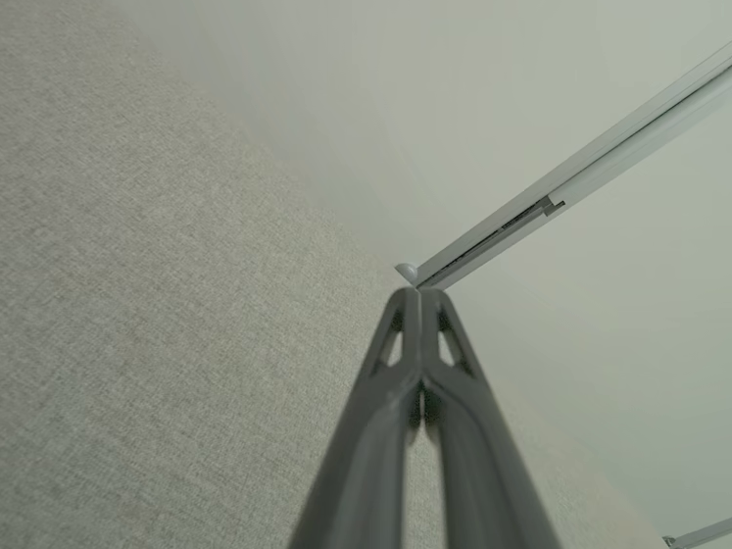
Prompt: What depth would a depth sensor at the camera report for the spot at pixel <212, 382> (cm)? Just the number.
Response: 21.3

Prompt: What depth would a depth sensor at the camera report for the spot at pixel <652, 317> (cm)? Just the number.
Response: 80.3

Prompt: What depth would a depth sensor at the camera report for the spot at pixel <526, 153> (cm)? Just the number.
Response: 68.5

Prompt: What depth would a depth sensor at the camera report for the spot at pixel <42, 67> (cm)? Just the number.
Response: 24.7

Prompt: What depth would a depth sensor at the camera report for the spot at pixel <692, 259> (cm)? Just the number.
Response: 72.8

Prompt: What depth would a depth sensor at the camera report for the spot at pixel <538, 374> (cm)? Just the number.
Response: 92.1

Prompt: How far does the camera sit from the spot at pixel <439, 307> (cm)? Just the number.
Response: 9.9

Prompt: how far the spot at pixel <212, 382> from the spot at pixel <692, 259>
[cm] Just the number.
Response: 78.7

